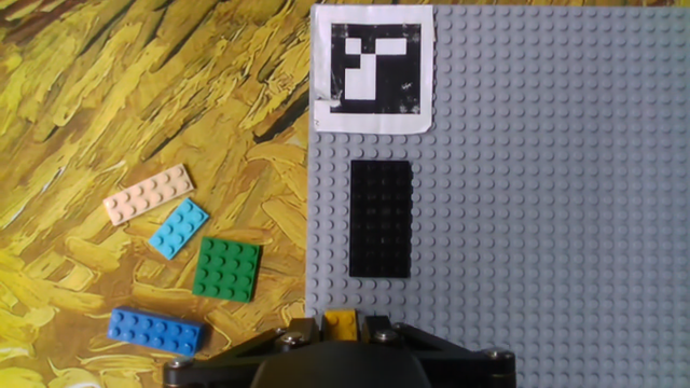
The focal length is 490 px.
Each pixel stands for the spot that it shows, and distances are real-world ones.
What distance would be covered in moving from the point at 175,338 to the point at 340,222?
0.11m

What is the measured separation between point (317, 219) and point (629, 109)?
0.18 metres

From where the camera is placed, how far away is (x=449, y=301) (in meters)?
0.26

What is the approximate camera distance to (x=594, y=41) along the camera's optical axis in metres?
0.27

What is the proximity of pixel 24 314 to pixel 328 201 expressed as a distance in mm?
179

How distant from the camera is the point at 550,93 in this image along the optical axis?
269mm

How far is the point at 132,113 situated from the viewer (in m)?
0.27

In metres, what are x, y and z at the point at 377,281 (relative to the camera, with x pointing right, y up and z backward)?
(0.016, -0.050, -0.266)

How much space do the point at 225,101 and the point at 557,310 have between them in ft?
0.70

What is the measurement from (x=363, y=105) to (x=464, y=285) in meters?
0.11

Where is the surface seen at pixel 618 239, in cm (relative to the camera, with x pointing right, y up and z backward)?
(14.5, -2.7, -26.3)

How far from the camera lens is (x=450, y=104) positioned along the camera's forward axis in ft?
0.89

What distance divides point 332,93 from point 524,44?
0.11 meters

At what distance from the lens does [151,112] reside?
0.895 feet

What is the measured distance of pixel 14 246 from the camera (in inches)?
10.70

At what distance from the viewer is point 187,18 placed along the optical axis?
276 mm

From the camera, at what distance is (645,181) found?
0.26 metres

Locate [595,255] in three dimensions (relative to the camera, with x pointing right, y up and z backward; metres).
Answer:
(0.133, -0.036, -0.263)
